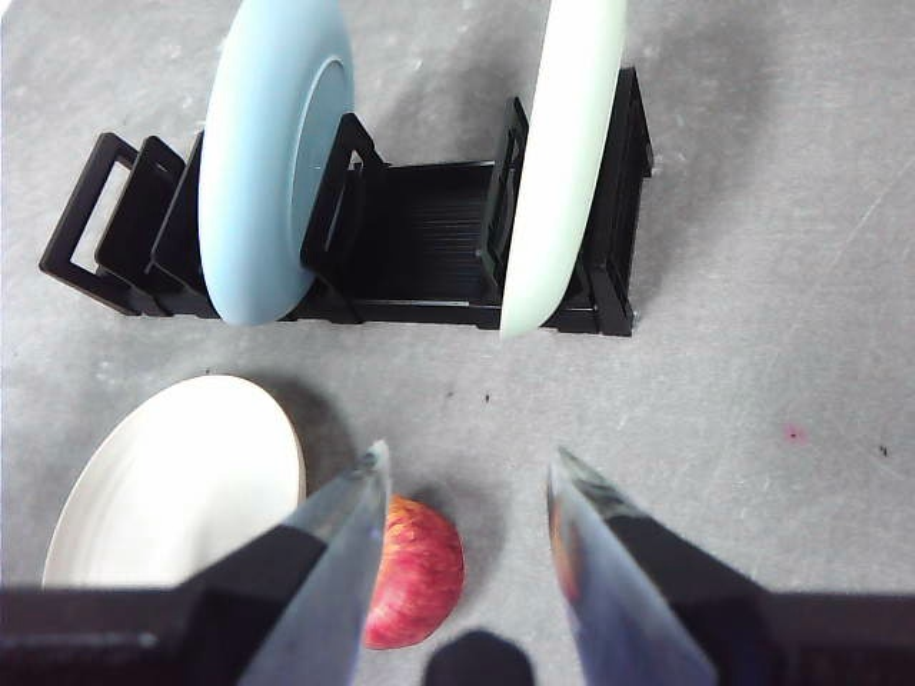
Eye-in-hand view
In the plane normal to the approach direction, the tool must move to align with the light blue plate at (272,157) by 3.5 inches left and 1.7 inches up.
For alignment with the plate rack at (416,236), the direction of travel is left.
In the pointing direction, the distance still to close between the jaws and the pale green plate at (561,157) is 4.6 inches.
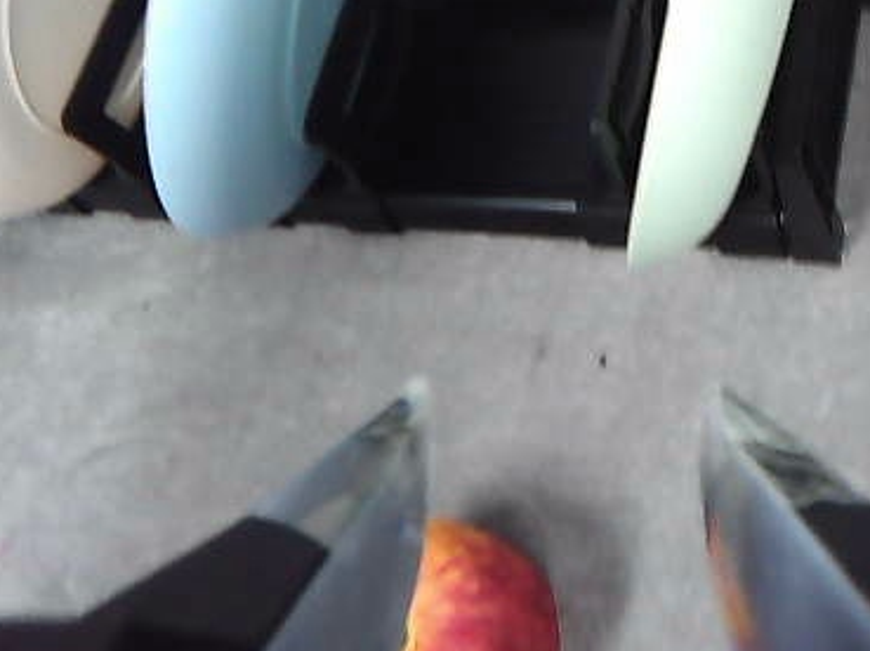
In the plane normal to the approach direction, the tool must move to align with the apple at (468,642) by 1.1 inches left and 5.6 inches down.
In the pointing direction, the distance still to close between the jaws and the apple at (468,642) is 4.4 inches.
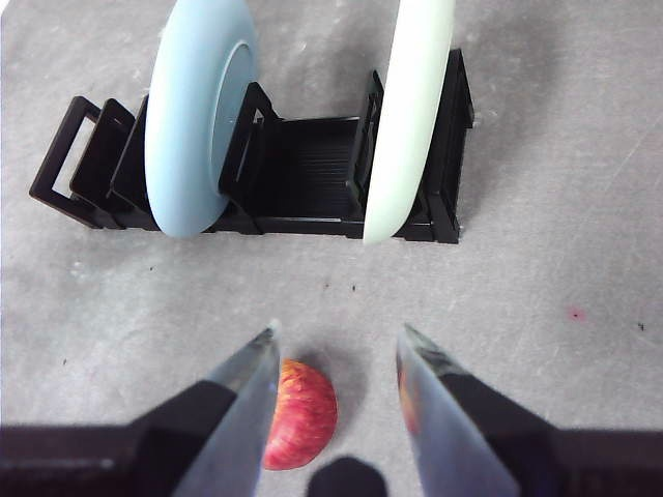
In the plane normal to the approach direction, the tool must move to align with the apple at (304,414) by 0.9 inches left and 5.1 inches down.
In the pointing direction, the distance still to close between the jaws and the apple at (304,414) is 4.7 inches.
